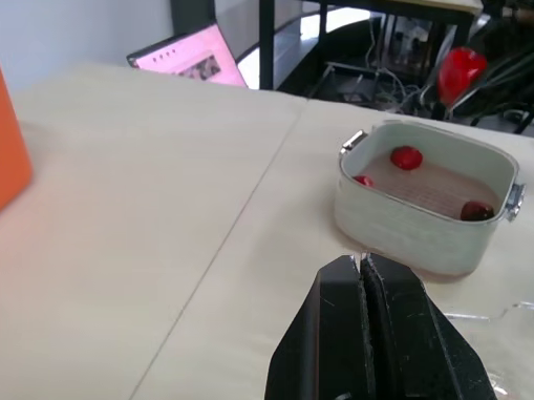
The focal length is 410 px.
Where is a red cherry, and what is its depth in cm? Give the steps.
Pixel: (406, 158)
Endpoints: (393, 153), (420, 162)
Size in the image = √((420 - 393)² + (162 - 153)²) = 28 px
Real size ≈ 3.1 cm
Distance = focal length · real size / size in the image = 410 · 3.1 / 28 = 45.4 cm
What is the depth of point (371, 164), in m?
0.429
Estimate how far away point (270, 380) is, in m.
0.063
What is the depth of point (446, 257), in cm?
34.1
